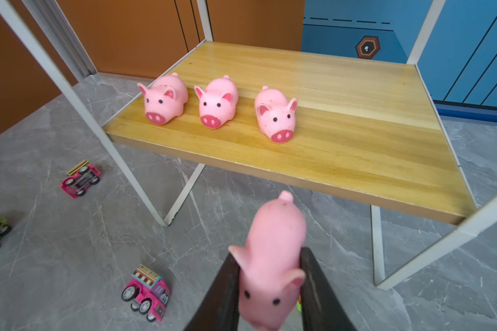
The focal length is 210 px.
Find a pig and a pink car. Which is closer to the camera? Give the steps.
Pig: at (268, 259), depth ≈ 8.1 cm
Pink car: at (146, 291), depth ≈ 21.8 cm
Depths: 8.1 < 21.8
Answer: pig
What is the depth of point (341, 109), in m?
0.201
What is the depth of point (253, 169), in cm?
15.7
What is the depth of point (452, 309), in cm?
22.8
